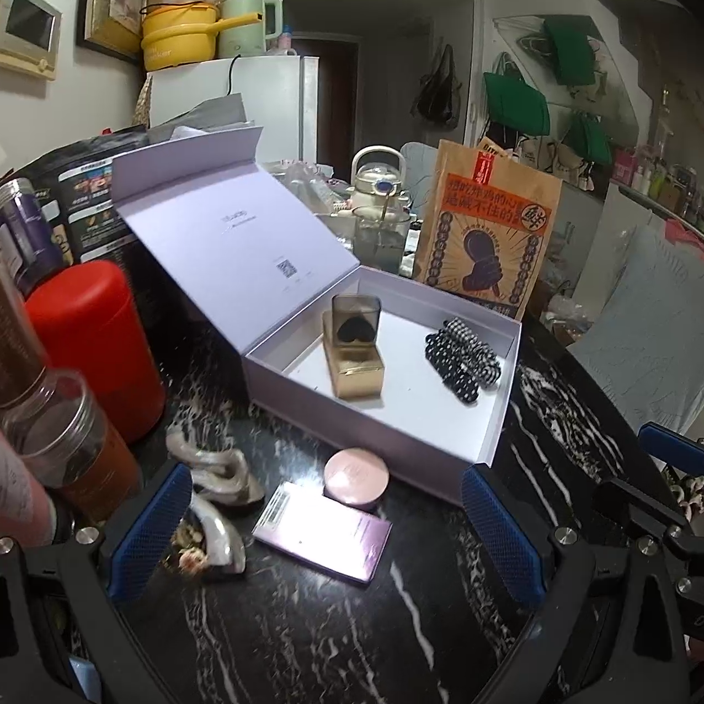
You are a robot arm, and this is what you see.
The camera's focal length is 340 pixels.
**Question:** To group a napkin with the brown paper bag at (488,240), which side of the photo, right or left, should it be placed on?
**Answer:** Right

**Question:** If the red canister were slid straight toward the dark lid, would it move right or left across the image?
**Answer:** Right

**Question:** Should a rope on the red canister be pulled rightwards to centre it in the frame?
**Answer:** Yes

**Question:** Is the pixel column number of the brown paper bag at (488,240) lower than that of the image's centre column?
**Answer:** No

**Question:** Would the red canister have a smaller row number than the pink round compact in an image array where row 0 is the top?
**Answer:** Yes

